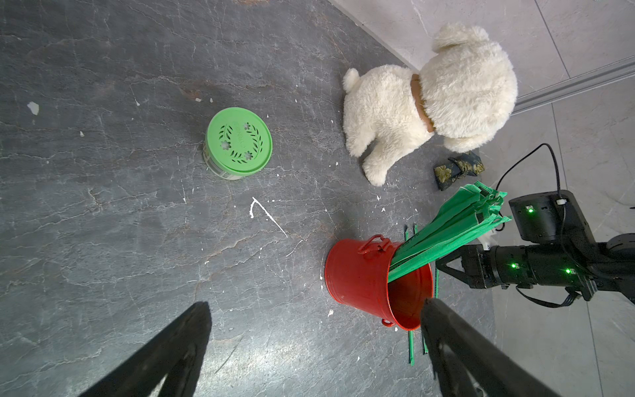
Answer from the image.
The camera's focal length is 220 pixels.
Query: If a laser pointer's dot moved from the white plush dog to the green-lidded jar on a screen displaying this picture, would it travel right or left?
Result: left
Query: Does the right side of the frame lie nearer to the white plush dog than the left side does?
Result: yes
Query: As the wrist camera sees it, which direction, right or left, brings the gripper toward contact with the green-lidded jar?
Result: left
